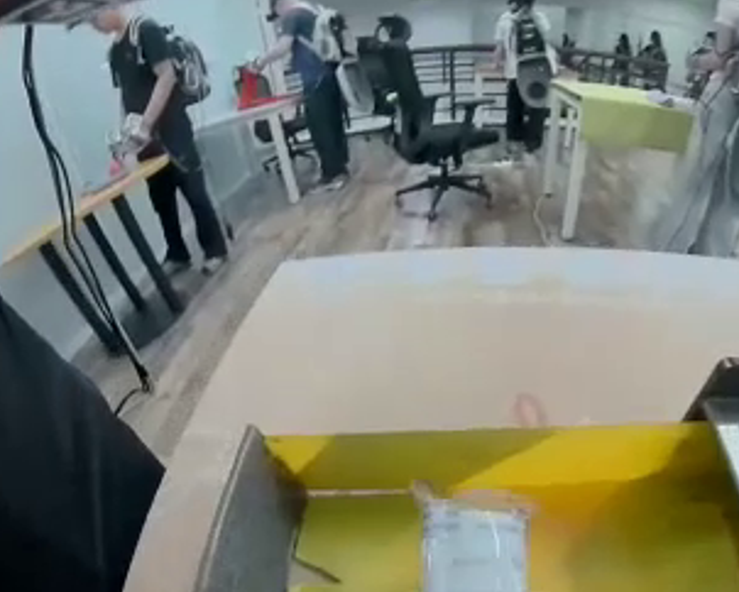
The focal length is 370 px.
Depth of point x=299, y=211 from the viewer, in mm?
Approximately 2866 millimetres.
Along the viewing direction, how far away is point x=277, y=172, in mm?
That's 3944 millimetres.
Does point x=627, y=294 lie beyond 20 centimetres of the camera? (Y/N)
Y
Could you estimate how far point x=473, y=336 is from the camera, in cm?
It's about 24.8 centimetres away.
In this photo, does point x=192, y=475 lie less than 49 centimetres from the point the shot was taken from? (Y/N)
Y
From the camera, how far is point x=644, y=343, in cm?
20.9 centimetres from the camera.
